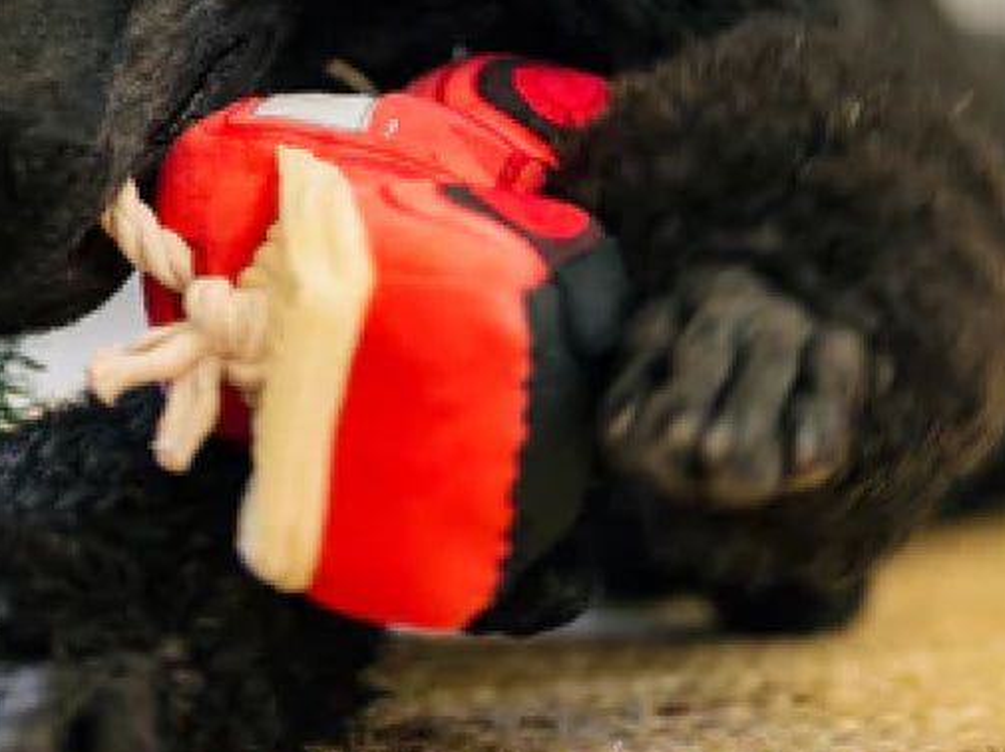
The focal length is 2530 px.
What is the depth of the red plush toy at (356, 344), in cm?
68.5
